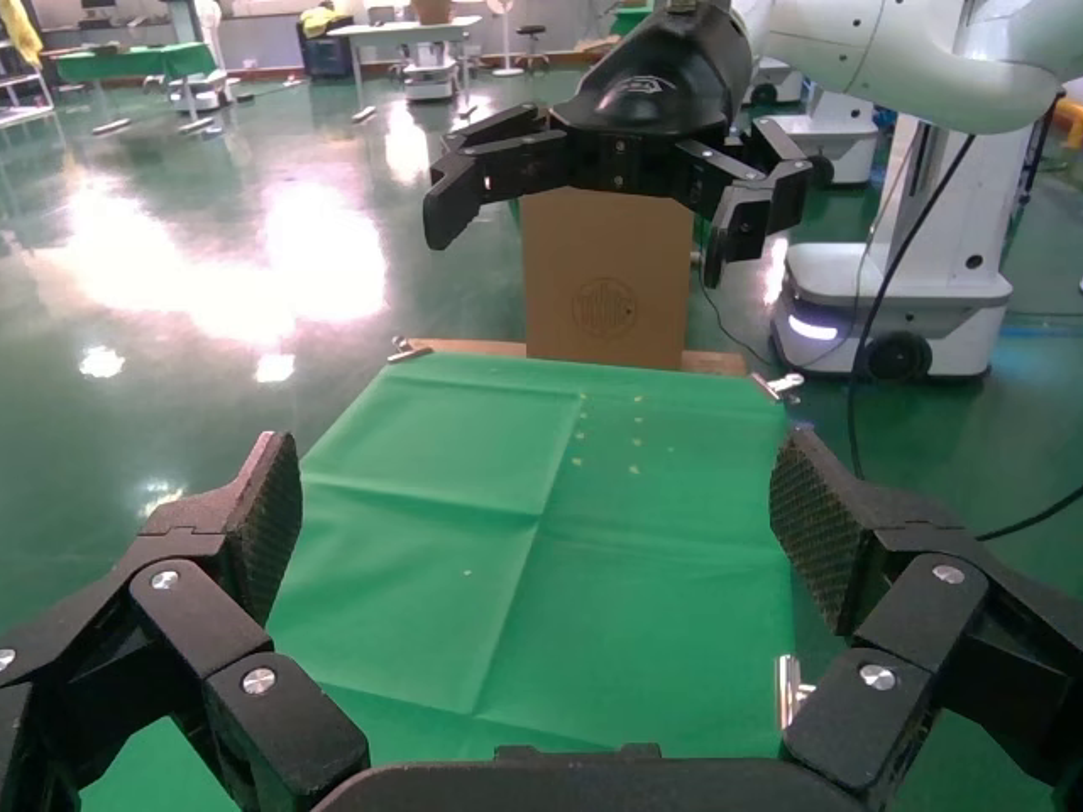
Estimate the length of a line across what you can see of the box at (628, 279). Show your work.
Physical span ≈ 36.4 cm
Opposite edges: (526, 271), (689, 284)
Span in the image = √((689 − 526)² + (284 − 271)²) = 164 px
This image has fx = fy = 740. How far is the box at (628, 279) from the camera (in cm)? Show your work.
Depth = focal length × physical span / span in the image = 740 × 36.4 / 164 = 164.2 cm
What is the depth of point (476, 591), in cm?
73.9
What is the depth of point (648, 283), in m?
1.630
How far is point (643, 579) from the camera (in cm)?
74.5
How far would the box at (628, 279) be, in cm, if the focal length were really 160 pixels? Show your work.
Depth = focal length × physical span / span in the image = 160 × 36.4 / 164 = 35.5 cm
